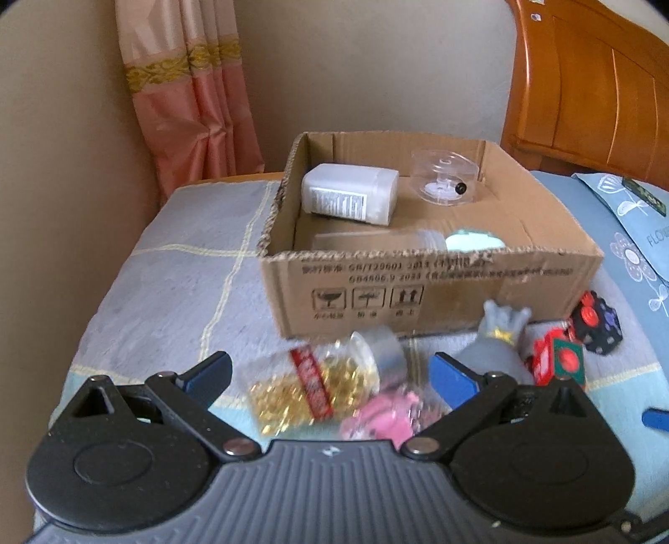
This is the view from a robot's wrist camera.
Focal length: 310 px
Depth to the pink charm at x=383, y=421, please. Around 154 mm.
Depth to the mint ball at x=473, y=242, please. Around 242 mm.
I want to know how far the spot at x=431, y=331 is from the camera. Around 220 mm.
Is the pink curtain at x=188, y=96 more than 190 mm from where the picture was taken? Yes.
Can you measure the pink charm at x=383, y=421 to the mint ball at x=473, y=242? Around 167 mm.
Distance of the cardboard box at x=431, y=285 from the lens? Around 186 mm.
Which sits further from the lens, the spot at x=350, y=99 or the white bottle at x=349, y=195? The spot at x=350, y=99.
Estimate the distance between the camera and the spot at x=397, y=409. Around 158 mm.
